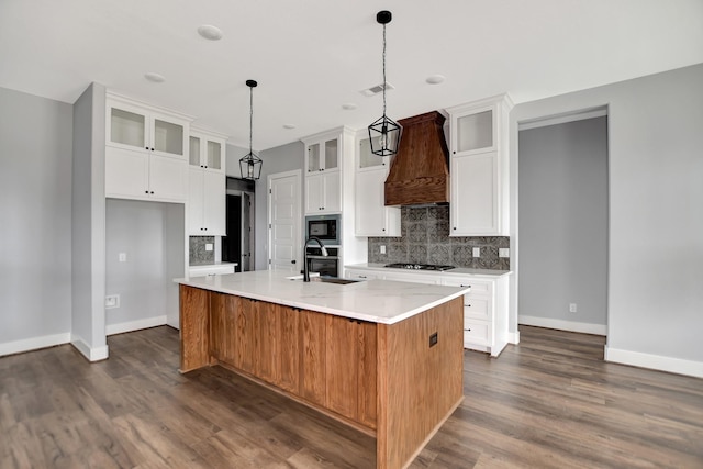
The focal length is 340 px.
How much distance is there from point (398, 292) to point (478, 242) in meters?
2.34

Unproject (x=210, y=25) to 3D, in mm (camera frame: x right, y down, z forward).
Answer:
(-1021, -1510, 2438)

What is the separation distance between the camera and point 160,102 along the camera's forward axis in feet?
12.6

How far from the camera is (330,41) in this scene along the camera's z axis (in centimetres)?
262

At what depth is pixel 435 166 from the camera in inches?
159

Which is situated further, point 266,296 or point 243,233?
point 243,233

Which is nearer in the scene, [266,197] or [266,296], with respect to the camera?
[266,296]

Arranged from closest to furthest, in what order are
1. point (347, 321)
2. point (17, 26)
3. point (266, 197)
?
point (347, 321) → point (17, 26) → point (266, 197)

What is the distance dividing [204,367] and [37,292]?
7.13 ft

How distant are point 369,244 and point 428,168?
5.21ft

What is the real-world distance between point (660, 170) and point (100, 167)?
18.0 feet

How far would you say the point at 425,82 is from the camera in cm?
332

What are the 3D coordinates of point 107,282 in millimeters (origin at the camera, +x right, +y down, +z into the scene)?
(-3077, 609, 4242)

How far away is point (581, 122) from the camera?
4.38m

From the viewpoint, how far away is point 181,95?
3641 millimetres

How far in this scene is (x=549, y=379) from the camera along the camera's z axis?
116 inches

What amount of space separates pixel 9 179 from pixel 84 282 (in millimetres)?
1313

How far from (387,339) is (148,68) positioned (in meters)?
3.18

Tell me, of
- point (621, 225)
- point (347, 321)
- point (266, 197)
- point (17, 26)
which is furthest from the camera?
point (266, 197)

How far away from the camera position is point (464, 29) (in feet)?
8.10

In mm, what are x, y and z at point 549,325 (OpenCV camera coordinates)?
(2706, 1244, 4598)

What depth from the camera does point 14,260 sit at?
3545 millimetres

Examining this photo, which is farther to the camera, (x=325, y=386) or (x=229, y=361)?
(x=229, y=361)
